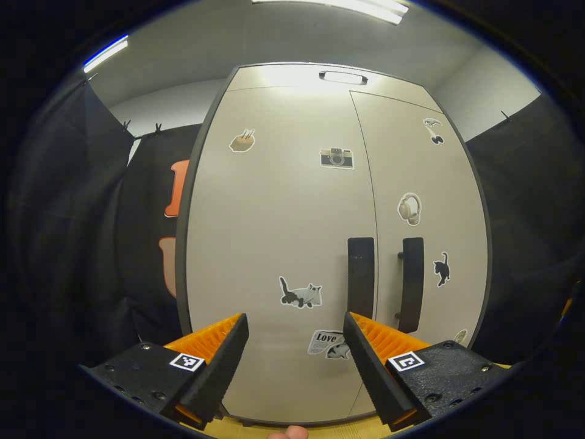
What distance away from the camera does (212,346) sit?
0.087 metres

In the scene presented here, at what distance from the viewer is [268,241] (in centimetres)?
23.5

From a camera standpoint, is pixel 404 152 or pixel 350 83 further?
pixel 350 83

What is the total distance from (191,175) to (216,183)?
0.158 feet

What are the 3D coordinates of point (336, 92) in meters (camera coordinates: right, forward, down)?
(0.088, 0.313, -0.297)

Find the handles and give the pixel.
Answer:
[361,277]

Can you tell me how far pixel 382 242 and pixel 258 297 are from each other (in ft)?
0.583

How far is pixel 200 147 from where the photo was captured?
26.8cm

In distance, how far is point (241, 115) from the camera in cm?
28.6

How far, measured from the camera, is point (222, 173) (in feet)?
0.840

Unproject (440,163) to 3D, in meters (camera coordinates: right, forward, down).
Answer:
(0.270, 0.267, -0.118)

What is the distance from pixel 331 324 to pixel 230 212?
8.21 inches

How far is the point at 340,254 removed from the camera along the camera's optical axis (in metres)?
0.231

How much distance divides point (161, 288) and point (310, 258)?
0.802 m

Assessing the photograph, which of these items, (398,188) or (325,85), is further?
(325,85)

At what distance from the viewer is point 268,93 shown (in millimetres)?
307

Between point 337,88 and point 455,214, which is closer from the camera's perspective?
point 455,214

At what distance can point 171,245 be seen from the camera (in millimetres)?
698
